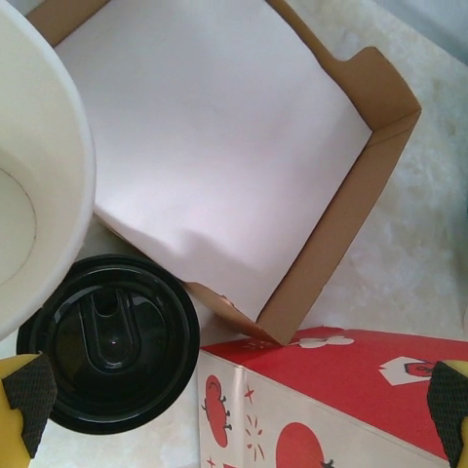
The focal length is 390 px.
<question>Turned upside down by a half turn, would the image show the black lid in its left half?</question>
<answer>no</answer>
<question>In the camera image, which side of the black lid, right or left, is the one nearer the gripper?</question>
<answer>right</answer>
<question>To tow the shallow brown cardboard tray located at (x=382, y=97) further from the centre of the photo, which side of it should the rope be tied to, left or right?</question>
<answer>right</answer>
